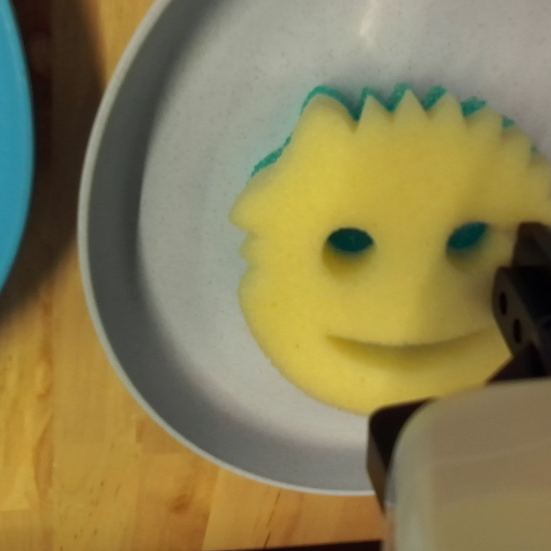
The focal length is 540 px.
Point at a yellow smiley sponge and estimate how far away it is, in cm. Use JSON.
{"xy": [383, 205], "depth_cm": 14.5}
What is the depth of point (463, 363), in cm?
17.1
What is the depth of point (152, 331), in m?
0.196
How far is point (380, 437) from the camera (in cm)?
9.8
